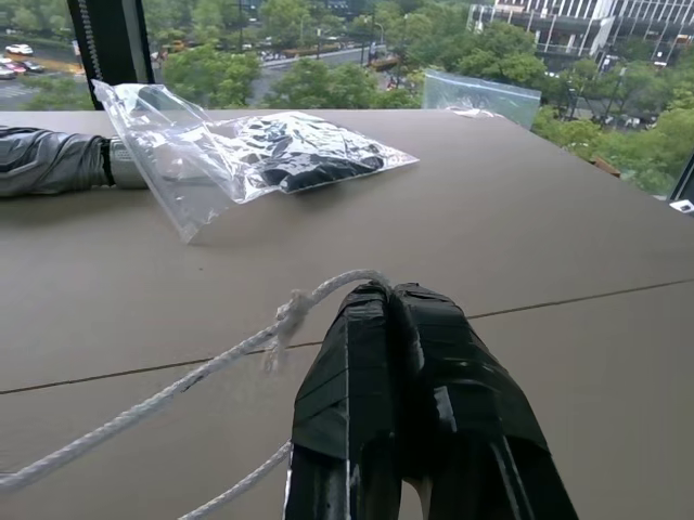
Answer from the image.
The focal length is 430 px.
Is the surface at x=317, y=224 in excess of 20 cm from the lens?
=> yes
